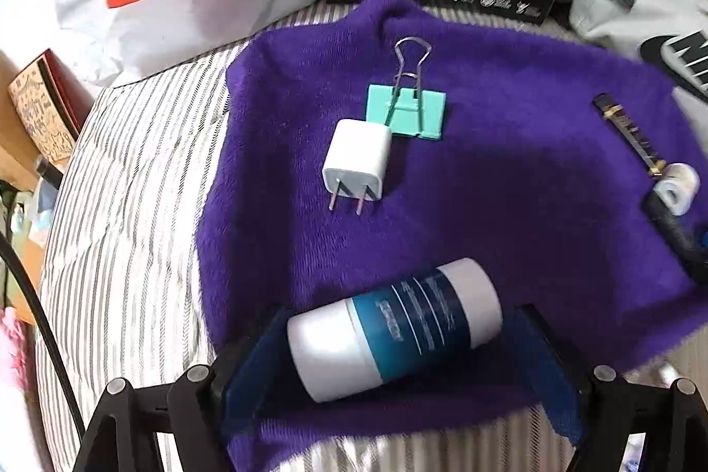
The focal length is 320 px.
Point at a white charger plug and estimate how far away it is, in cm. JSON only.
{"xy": [357, 153], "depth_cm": 13.8}
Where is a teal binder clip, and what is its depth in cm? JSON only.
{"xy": [412, 113], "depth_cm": 16.6}
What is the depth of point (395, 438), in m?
0.12
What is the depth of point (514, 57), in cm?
19.0
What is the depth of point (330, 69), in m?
0.17
